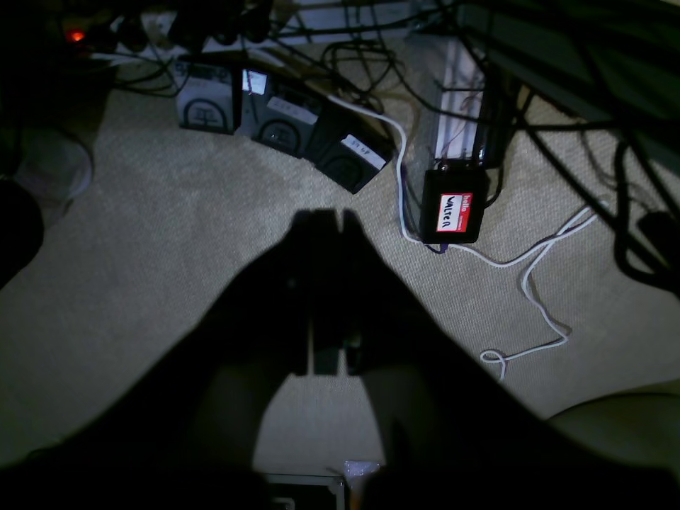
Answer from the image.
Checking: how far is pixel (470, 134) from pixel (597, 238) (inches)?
12.8in
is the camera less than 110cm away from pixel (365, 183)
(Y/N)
Y
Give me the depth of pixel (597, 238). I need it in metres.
0.655m
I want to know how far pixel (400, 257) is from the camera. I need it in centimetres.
69.0cm
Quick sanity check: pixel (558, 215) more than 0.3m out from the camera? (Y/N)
Y
